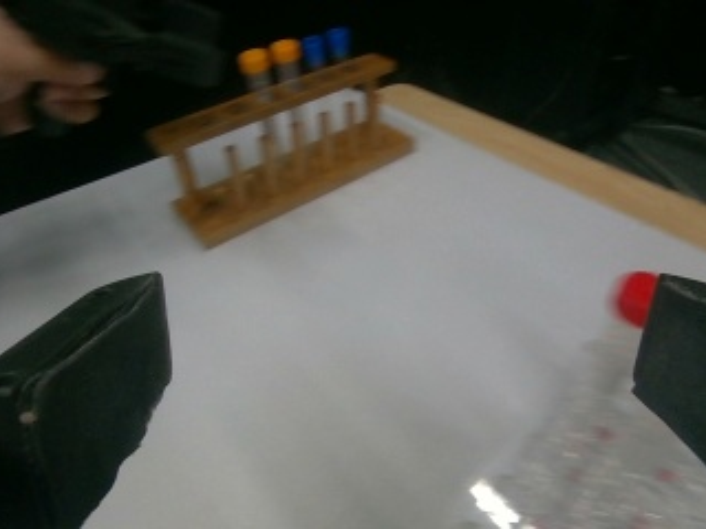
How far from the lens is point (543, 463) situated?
255 mm

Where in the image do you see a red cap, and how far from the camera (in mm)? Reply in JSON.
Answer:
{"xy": [638, 296], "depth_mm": 172}

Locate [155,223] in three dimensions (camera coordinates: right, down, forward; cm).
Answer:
(-17.7, -3.7, 43.0)

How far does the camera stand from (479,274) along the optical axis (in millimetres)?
364

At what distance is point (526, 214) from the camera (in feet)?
1.361

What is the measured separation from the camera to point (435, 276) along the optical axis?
36.4 centimetres

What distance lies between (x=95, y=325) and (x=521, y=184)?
0.435m

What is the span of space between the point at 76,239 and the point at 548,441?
1.313ft

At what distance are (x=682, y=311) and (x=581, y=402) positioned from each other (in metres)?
0.231

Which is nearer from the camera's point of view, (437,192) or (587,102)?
(437,192)

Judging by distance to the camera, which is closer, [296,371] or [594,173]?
[296,371]

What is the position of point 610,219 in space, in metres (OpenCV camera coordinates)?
(0.217, -0.038, 0.404)

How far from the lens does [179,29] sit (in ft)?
1.127

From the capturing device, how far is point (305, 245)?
397 millimetres

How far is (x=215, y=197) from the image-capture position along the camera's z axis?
0.429 meters

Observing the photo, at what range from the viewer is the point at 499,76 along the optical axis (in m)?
1.518

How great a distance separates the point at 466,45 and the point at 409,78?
0.204 meters

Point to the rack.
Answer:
(283,142)

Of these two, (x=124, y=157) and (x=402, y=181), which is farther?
(x=124, y=157)
